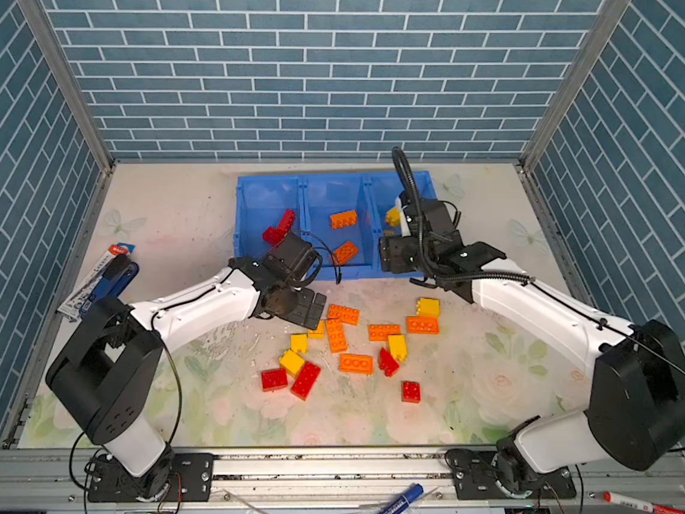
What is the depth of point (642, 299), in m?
0.88
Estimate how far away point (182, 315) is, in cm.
51.2
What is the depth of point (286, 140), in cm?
122.9
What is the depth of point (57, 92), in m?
1.05
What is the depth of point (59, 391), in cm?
46.8
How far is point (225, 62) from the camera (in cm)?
104.0
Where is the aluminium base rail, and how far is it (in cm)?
(270, 502), 74.1 cm
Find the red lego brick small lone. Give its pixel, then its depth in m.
(410, 392), 0.836 m
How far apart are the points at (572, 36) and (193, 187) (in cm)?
97.9
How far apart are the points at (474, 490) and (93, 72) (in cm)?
116.1
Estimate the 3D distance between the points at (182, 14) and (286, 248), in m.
0.58
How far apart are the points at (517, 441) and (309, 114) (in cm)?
82.7
